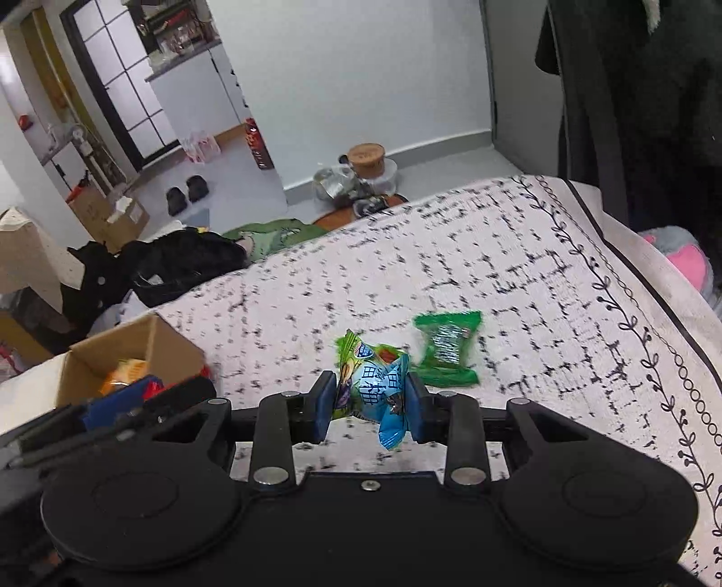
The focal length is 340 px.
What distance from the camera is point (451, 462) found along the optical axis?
6.2cm

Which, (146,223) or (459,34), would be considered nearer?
(459,34)

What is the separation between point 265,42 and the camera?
861mm

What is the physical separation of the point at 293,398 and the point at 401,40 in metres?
1.274

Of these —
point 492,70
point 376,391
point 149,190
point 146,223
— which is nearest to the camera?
point 376,391

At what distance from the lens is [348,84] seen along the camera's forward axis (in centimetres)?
104.7

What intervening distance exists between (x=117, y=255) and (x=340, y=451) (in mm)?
1518

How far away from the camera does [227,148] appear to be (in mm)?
1994

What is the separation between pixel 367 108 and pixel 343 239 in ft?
3.281

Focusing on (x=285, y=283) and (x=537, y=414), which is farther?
(x=285, y=283)

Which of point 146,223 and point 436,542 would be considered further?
point 146,223

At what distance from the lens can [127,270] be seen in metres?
1.142

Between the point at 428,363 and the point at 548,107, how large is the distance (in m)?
1.029

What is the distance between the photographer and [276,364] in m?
0.302

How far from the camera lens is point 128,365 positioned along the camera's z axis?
0.869ft

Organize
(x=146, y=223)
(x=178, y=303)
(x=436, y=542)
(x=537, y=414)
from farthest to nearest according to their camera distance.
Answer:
(x=146, y=223)
(x=178, y=303)
(x=537, y=414)
(x=436, y=542)

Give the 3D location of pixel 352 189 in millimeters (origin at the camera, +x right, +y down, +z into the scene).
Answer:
(-66, -382, 1156)

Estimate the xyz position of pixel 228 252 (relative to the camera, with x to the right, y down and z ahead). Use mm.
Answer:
(-475, -150, 1052)

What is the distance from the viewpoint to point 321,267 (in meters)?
0.361

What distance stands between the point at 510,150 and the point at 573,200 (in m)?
1.058

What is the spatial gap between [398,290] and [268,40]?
3.580ft

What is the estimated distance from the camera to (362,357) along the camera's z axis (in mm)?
141

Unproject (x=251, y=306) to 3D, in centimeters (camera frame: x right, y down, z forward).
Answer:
(-13.0, 0.9, 35.2)
